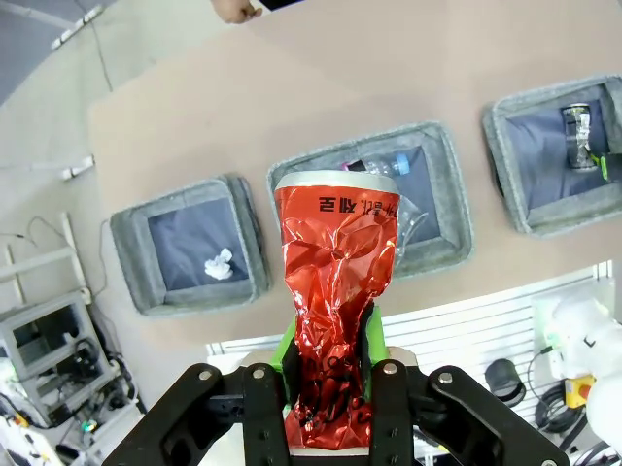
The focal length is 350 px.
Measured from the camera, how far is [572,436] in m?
0.572

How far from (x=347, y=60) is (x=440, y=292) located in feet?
1.421

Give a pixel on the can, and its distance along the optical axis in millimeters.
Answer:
[335,291], 116 millimeters

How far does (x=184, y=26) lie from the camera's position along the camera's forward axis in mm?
1476

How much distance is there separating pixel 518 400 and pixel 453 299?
0.346 meters

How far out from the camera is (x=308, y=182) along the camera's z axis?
0.116m

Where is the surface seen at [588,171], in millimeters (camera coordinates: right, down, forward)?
(485, -118, 483)

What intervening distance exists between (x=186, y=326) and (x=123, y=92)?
534 millimetres

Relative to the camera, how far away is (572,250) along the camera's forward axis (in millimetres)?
521

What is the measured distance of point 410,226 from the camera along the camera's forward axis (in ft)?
1.891

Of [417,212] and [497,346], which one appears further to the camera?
[497,346]

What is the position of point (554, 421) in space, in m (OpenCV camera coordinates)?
(0.646, 0.495, 0.698)

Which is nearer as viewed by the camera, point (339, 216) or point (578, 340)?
point (339, 216)

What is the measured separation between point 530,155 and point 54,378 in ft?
7.948

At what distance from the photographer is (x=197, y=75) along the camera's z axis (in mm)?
609

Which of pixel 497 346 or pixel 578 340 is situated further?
pixel 497 346

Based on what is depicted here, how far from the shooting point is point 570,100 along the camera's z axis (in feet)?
1.504

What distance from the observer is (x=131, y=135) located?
665 mm
